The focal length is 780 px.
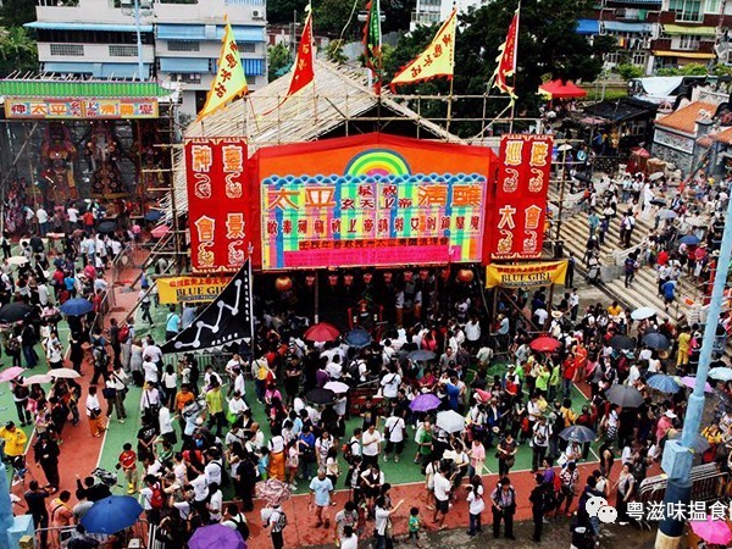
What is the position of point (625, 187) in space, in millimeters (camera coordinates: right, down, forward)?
(11475, -3861, 34554)

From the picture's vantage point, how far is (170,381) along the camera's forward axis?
710 inches

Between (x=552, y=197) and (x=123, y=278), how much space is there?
1934cm

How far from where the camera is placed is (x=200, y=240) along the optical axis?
20369 millimetres

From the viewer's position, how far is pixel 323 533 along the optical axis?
48.8ft

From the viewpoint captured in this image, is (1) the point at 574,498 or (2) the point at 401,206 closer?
(1) the point at 574,498

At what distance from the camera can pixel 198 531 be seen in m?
12.0

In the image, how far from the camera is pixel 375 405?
18.6 metres

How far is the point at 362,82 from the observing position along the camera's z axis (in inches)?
1221

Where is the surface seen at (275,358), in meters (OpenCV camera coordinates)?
(-2.30, 2.12, 19.66)

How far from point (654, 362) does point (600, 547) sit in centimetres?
574

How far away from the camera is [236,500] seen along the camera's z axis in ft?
51.4

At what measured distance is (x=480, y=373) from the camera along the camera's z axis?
19.5 metres

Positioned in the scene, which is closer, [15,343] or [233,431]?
[233,431]

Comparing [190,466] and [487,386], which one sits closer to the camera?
[190,466]

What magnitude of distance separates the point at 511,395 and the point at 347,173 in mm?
7296

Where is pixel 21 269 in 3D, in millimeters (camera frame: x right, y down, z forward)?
(-10858, -173, 24349)

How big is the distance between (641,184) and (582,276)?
25.1 feet

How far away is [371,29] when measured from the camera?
2060 cm

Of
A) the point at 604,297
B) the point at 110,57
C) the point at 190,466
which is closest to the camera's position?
the point at 190,466

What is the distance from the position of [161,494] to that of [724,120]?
11.9 m

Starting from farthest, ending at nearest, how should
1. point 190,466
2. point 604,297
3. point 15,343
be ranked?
1. point 604,297
2. point 15,343
3. point 190,466

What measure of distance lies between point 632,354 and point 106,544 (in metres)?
14.4
